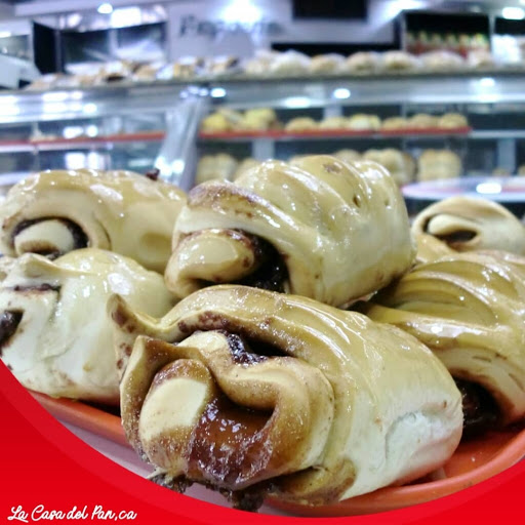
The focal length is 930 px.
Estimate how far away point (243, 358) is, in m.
0.30
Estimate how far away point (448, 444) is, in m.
0.34
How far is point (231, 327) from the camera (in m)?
0.32
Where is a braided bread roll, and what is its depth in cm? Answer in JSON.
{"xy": [280, 396], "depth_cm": 28.8}
